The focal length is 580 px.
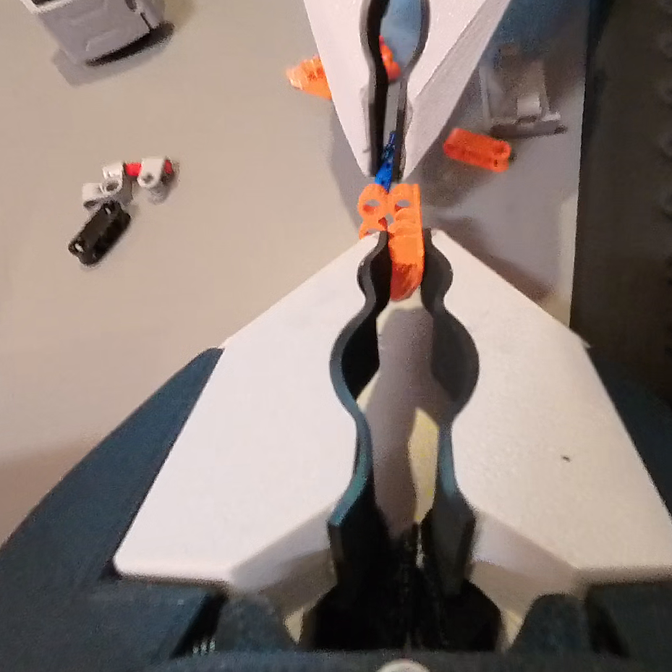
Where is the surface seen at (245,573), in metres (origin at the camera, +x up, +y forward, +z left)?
(-0.025, 0.067, 0.009)

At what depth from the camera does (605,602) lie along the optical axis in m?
0.059

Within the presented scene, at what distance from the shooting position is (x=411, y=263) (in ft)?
0.420

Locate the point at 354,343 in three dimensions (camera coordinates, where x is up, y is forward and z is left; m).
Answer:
(0.000, 0.099, -0.004)

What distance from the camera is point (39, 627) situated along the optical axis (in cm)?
6.5

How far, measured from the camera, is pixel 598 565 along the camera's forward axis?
0.062m

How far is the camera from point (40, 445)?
18.9cm

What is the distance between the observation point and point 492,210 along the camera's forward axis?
0.192m

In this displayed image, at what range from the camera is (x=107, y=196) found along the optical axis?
21.2cm

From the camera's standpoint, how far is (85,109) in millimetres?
240

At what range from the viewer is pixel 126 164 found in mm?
219
